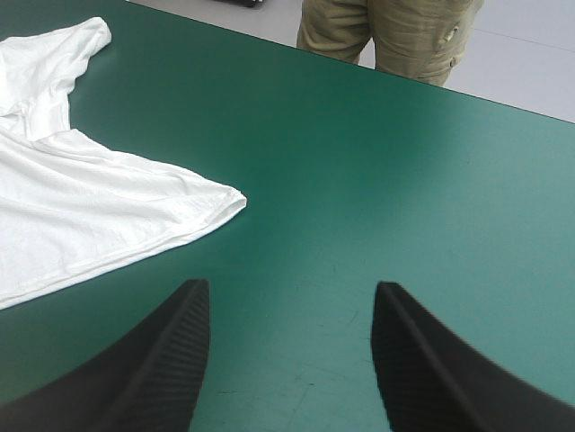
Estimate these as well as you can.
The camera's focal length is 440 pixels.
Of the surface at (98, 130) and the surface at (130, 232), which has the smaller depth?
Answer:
the surface at (130, 232)
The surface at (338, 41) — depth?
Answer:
987 millimeters
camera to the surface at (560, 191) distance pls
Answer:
550 millimeters
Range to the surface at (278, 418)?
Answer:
390 millimeters
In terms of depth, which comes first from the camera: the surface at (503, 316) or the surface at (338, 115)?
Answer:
the surface at (503, 316)
